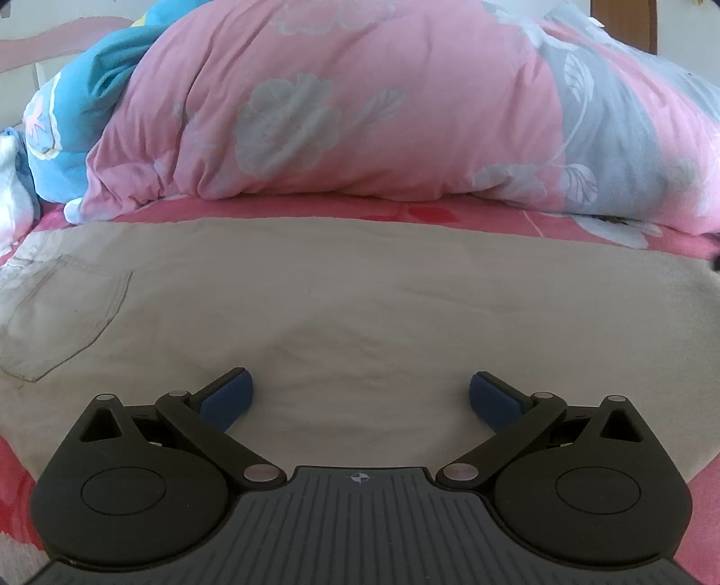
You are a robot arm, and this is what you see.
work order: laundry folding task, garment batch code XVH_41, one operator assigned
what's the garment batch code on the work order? it's XVH_41
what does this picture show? a robot gripper is in front of a piece of beige clothing laid out on a red and pink patterned cover, with puffy floral bedding behind it.
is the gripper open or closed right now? it's open.
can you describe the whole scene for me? a beige garment with a stitched pocket is spread over a red and pink patterned cover. behind it are bulky pink and grey floral bedding and some bright blue fabric. a dark gripper with two blue-tipped fingers reaches in from the bottom.
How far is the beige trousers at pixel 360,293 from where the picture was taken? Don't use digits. Twenty centimetres
